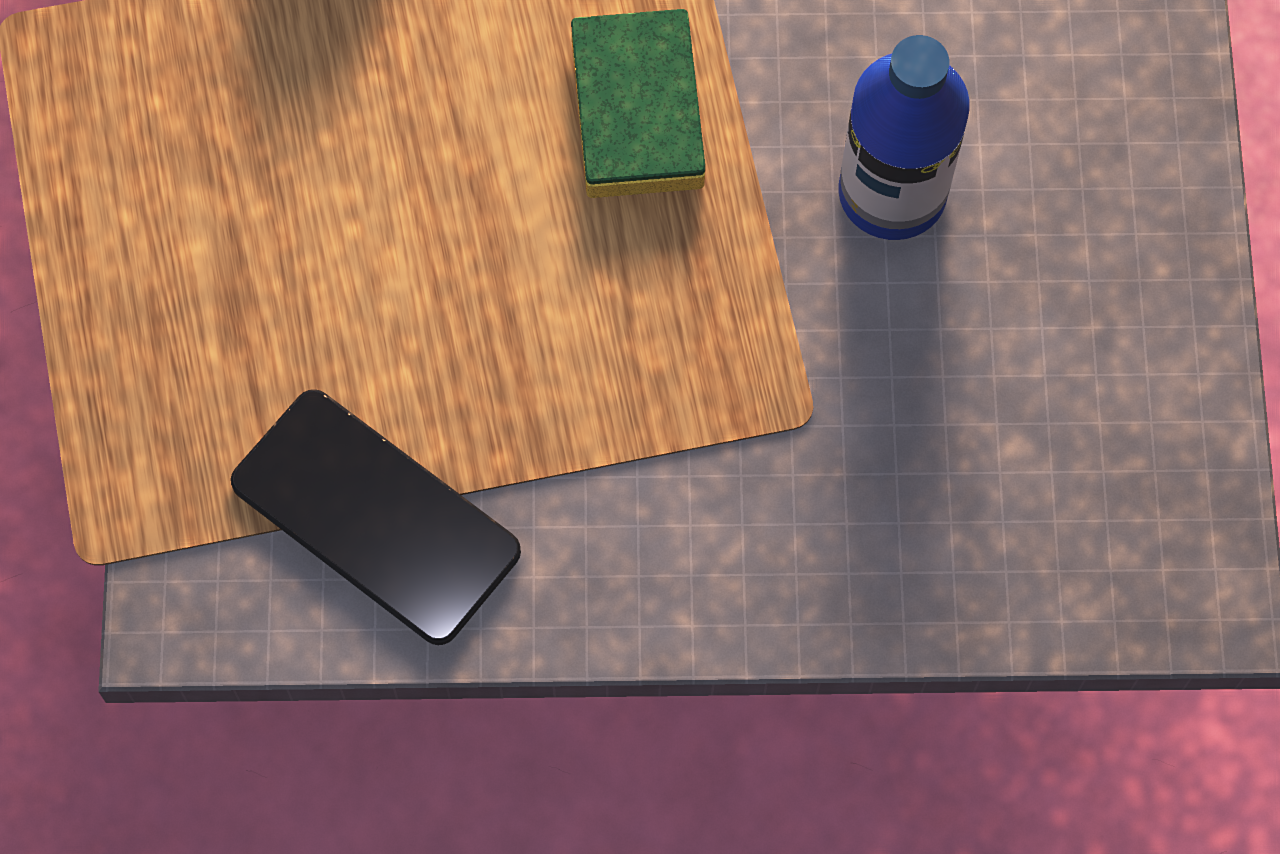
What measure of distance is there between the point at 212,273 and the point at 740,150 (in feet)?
0.999

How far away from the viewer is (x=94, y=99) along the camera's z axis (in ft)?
5.335

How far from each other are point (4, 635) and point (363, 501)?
2.478ft

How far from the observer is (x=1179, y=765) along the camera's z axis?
2169 mm

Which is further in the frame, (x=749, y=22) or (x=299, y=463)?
(x=749, y=22)

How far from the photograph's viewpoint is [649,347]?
1.576m

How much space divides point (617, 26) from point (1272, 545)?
464 millimetres

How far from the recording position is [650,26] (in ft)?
5.303

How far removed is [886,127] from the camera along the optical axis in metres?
1.493

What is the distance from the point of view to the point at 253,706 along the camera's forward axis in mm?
2180

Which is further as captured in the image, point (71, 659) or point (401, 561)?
point (71, 659)

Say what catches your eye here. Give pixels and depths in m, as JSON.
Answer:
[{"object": "phone", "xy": [376, 516], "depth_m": 1.532}, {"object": "bottle", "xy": [903, 140], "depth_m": 1.494}]

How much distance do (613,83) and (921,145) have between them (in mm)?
200

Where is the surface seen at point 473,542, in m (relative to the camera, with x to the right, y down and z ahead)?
(-0.089, 0.062, 1.527)

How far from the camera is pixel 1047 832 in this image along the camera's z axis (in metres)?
2.150

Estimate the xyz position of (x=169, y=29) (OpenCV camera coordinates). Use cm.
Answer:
(-27.0, -22.8, 164.2)

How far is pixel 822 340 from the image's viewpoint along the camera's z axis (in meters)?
1.581

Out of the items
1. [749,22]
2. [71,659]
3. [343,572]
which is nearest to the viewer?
[343,572]
